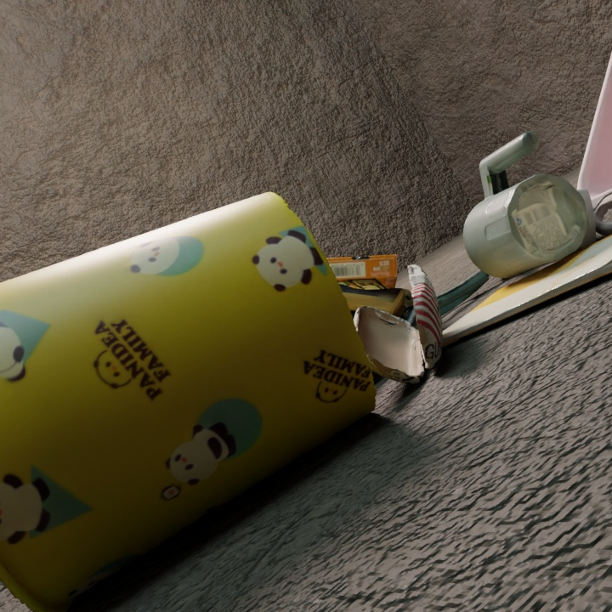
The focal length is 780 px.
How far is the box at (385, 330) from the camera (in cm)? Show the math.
Edges: (410, 264), (410, 383)
Physical size ≈ 9.7 cm
Apparent size = 383 - 264 = 119 px
Depth = focal length × physical size / apparent size = 780 × 9.7 / 119 = 63.6 cm
